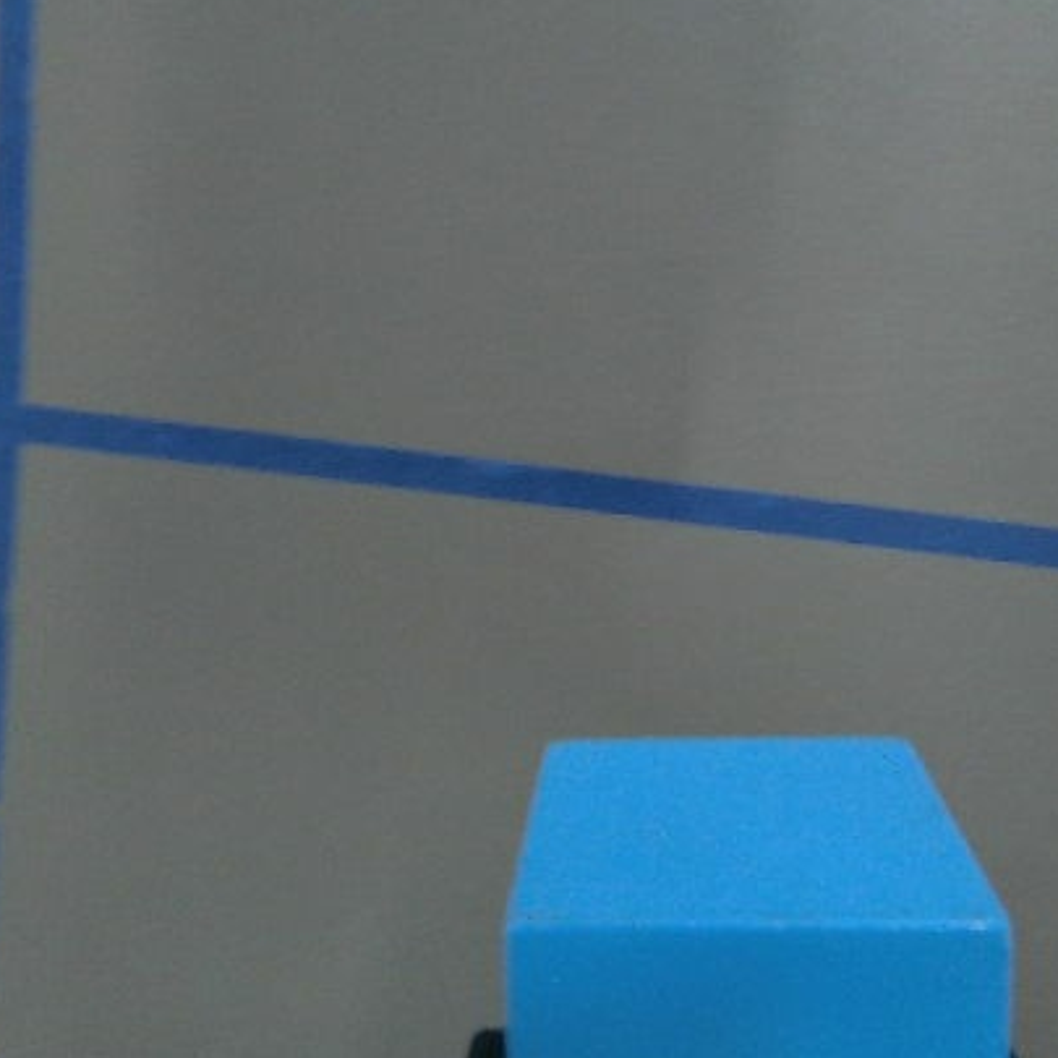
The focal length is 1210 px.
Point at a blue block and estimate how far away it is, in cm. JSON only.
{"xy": [732, 902], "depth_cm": 12.2}
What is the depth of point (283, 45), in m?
0.29
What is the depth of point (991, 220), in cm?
28.9
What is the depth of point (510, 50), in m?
0.29
